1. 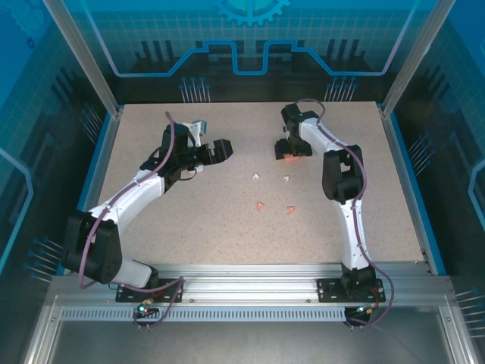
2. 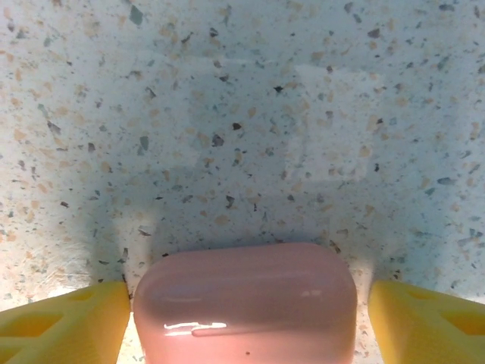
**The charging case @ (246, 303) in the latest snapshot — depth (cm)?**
7.1 centimetres.

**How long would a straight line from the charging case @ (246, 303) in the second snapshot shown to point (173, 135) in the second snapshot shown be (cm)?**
4.7 centimetres.

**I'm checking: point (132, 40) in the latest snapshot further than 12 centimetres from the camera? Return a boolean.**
False

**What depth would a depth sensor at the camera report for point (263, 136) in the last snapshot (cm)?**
8.1 centimetres.

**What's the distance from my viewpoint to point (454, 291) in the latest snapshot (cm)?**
9.4 centimetres.

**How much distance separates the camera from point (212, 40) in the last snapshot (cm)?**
7.4 centimetres.

